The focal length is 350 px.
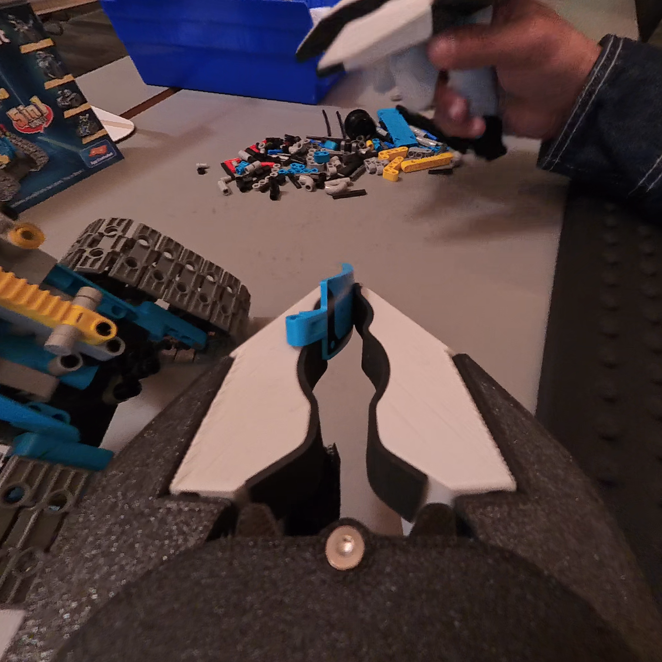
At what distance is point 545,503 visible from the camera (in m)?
0.06

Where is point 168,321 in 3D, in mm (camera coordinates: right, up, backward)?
(-84, 6, -189)

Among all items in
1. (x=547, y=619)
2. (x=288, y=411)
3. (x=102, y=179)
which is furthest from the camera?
(x=102, y=179)

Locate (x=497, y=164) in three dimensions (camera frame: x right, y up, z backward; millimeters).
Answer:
(168, 169, -339)

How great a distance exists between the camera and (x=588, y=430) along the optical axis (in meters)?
0.17

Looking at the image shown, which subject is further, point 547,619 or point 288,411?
point 288,411

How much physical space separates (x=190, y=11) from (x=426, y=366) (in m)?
0.52

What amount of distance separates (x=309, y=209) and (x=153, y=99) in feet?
1.10

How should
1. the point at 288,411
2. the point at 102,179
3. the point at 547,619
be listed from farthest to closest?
the point at 102,179
the point at 288,411
the point at 547,619

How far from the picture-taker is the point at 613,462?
0.513 feet

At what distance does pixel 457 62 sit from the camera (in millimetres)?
196

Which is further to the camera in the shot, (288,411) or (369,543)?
(288,411)

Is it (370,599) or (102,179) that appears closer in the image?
(370,599)

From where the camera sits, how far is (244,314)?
218 mm

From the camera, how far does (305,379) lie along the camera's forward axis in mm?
89

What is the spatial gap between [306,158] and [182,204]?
0.432 feet

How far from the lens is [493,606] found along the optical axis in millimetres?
46

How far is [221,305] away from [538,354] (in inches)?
7.62

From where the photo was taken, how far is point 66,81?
327 millimetres

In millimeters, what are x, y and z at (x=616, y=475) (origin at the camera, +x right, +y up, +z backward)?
(129, -65, -153)

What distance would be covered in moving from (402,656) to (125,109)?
1.937 feet

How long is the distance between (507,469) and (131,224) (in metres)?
0.20

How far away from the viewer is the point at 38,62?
0.31 m
